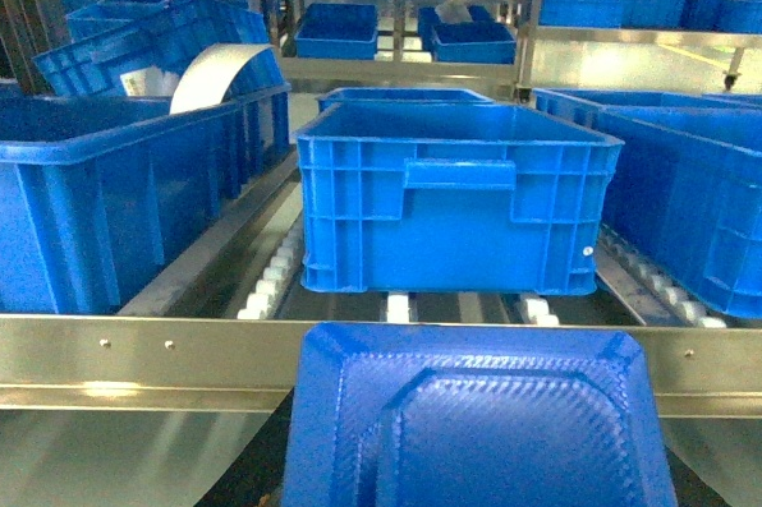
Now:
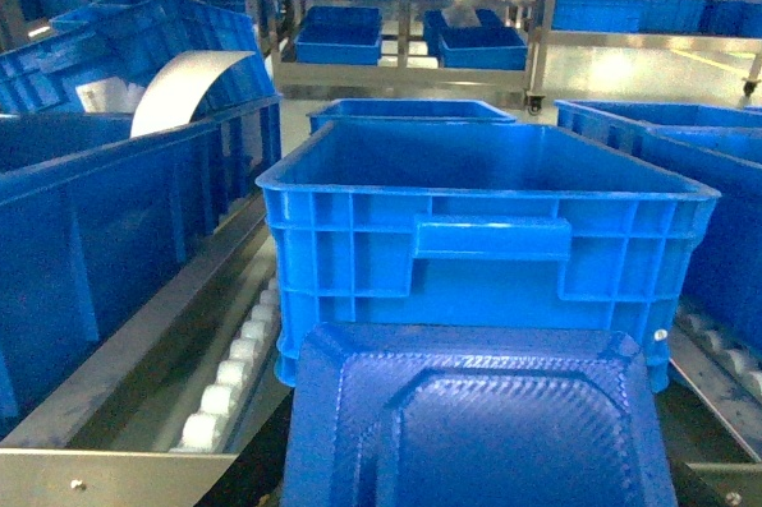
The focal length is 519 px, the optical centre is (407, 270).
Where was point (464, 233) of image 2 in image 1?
[440, 169]
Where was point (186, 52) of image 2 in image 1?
[214, 45]
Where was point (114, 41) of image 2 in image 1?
[153, 36]
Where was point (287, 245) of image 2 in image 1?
[312, 182]
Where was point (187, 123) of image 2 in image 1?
[219, 103]
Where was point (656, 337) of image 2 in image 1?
[584, 253]
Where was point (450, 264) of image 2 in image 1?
[431, 195]
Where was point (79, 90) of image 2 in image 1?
[123, 77]
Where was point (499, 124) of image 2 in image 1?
[476, 104]
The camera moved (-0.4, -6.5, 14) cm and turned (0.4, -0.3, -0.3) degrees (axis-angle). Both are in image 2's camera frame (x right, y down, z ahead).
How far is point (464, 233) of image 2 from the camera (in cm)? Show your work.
Match in image 1: (440, 169)
Lens distortion: small
With the camera's turn undone = (440, 169) rotated by (-0.4, 0.3, 0.3) degrees = (443, 173)
Parallax in y = 173 - 233 = -60 px
Pixels from centre = 173 - 270 = -97 px
Depth = (focal length * move down - pixels from centre * move ahead) / parallax = (519 * (-6.5) - (-97) * 14) / (-60) = (-3373.5 - (-1358)) / (-60) = -2015.5 / (-60) = 33.6 cm
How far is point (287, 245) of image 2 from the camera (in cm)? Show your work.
Match in image 1: (312, 182)
Lens distortion: small
With the camera's turn undone = (312, 182) rotated by (-0.4, 0.3, 0.3) degrees = (315, 185)
Parallax in y = 185 - 245 = -60 px
Pixels from centre = 185 - 270 = -85 px
Depth = (focal length * move down - pixels from centre * move ahead) / parallax = (519 * (-6.5) - (-85) * 14) / (-60) = (-3373.5 - (-1190)) / (-60) = -2183.5 / (-60) = 36.4 cm
